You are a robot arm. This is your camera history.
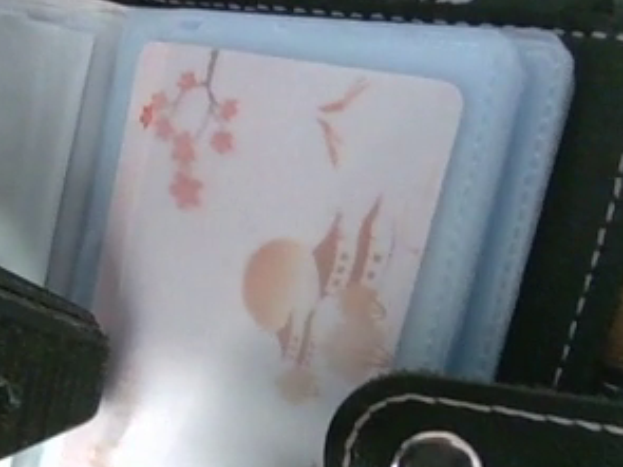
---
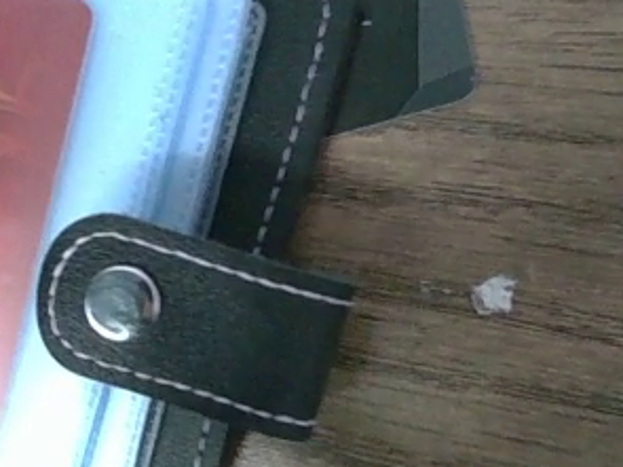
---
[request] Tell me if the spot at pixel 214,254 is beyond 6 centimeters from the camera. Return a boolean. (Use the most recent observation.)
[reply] True
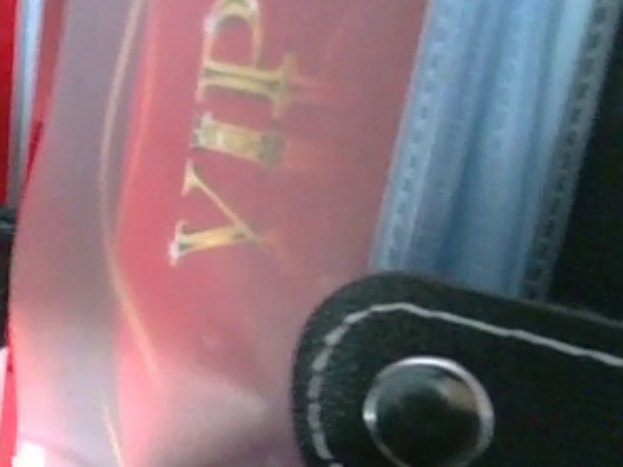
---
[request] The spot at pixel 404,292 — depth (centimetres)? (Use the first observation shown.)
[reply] Approximately 10.5 centimeters.
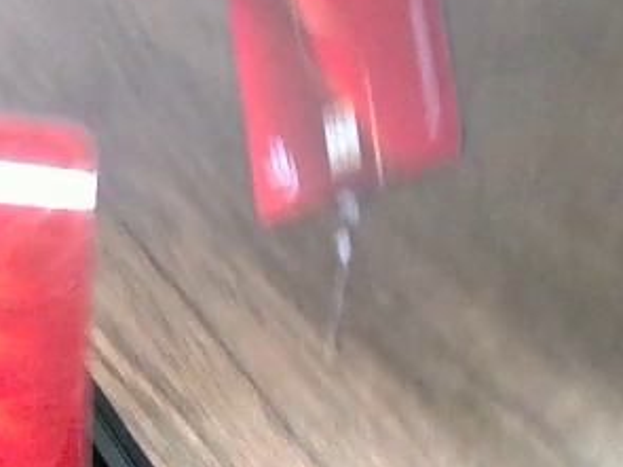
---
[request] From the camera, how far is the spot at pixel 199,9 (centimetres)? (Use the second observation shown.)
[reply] Roughly 11.8 centimeters.
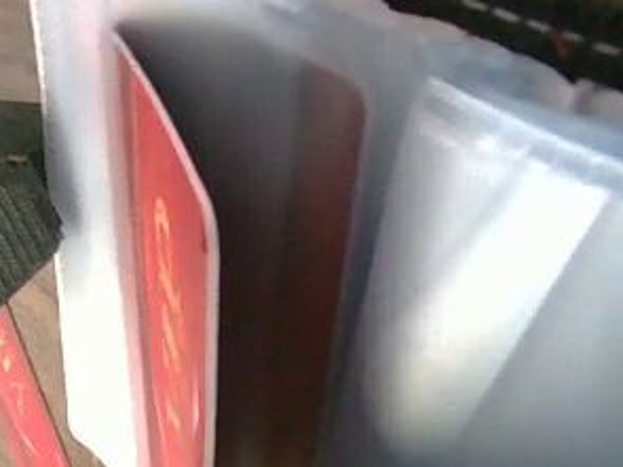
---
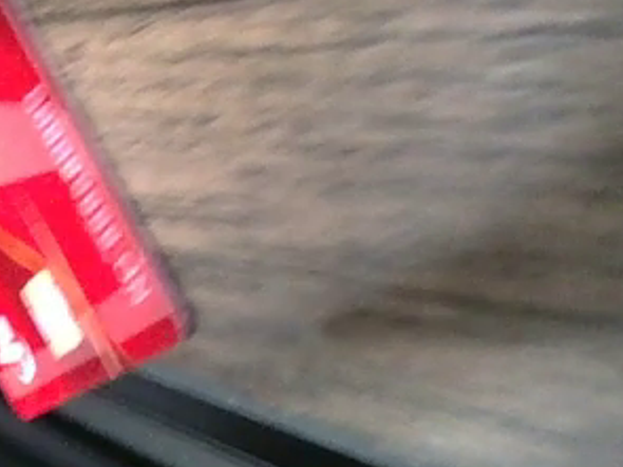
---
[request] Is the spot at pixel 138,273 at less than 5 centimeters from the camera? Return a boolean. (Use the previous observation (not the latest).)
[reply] False
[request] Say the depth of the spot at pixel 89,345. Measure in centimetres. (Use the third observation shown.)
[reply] Roughly 10.0 centimeters.
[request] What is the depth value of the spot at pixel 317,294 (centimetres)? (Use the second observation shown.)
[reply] 10.4 centimeters, roughly.
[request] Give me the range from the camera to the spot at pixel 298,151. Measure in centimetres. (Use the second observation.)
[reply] Roughly 12.0 centimeters.
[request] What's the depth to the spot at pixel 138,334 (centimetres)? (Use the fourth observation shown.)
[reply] Roughly 22.2 centimeters from the viewpoint.
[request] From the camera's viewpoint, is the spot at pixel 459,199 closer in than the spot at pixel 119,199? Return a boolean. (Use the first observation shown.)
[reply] True
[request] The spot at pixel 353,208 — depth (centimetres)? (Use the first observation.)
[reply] Looks like 10.9 centimeters.
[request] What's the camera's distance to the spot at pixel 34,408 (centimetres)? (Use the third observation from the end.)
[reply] The camera is 8.5 centimeters from the spot at pixel 34,408.
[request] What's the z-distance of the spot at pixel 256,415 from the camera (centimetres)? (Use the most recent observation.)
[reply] I'd estimate 10.0 centimeters.
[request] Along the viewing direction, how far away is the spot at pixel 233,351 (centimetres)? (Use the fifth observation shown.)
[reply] Depth: 10.8 centimeters.
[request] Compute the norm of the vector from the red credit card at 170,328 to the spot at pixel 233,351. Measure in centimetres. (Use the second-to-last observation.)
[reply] Around 1.4 centimeters.
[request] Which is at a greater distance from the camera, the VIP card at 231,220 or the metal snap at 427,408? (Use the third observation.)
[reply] The VIP card is the more distant one.
